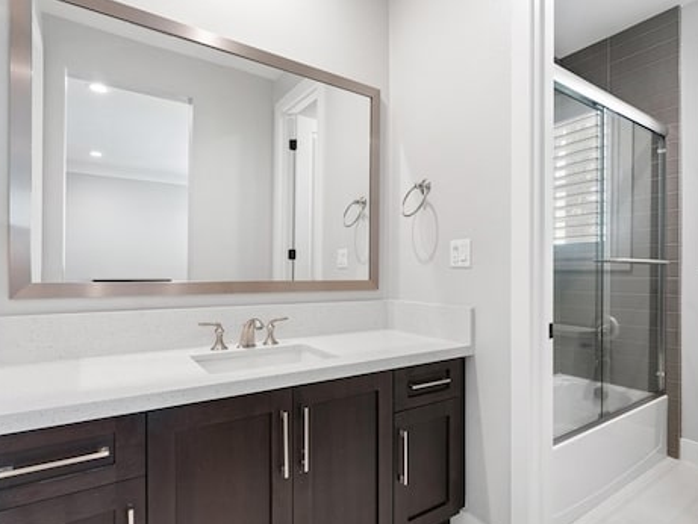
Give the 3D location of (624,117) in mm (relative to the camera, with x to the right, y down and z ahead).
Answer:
(1584, -826, 2345)

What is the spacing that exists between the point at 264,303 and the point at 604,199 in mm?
1976

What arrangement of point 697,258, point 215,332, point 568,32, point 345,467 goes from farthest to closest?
1. point 568,32
2. point 697,258
3. point 215,332
4. point 345,467

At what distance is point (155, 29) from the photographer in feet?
5.44

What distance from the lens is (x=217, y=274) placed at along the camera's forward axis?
69.5 inches

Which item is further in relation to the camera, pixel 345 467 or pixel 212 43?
pixel 212 43

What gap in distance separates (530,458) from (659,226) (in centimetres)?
184

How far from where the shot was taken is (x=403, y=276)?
6.85 ft

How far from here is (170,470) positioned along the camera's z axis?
1114mm

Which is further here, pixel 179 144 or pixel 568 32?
pixel 568 32

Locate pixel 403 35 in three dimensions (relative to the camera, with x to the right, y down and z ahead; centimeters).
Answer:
(28, -113, 215)

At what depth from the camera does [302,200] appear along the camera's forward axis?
1.98 m

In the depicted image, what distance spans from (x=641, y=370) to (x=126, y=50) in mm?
3033

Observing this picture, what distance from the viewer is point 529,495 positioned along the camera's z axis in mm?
1452

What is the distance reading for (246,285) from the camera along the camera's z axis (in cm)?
181

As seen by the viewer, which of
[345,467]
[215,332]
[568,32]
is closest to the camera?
[345,467]

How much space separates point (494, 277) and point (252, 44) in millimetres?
1410

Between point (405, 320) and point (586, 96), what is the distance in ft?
4.99

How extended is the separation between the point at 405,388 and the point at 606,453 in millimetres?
1207

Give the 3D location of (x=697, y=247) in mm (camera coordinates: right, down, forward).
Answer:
(1986, -80, 2278)

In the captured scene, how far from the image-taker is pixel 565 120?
2.19 meters

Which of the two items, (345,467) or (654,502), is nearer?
(345,467)

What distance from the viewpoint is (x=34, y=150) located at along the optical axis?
1.45m
